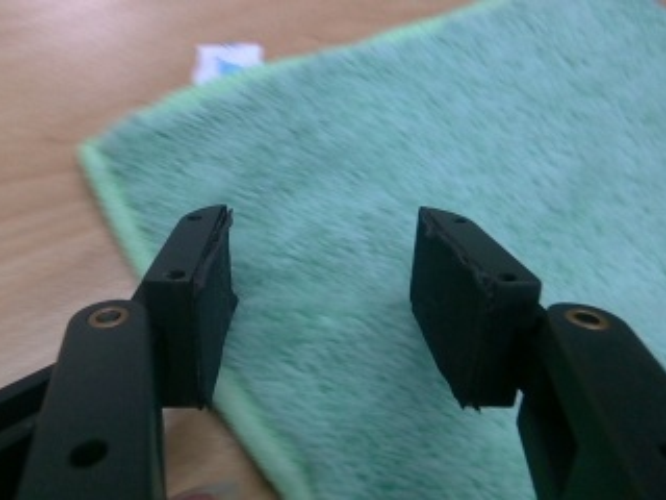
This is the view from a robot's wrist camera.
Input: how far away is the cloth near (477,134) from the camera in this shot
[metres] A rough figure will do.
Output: 0.15
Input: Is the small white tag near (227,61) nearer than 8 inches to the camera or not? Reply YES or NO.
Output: YES
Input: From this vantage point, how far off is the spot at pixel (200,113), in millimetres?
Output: 126
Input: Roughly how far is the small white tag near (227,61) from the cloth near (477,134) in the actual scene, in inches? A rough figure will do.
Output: 3
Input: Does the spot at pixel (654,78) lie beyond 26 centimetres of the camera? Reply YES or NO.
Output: NO
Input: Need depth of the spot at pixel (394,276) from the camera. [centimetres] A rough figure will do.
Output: 11
